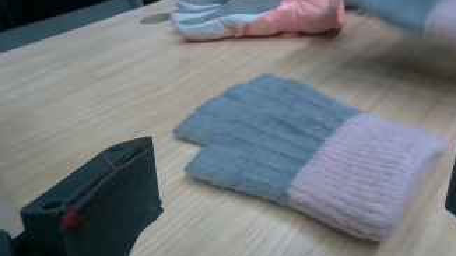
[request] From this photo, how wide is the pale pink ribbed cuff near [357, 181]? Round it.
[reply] Approx. 5 cm
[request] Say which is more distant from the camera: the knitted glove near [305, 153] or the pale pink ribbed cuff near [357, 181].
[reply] The knitted glove
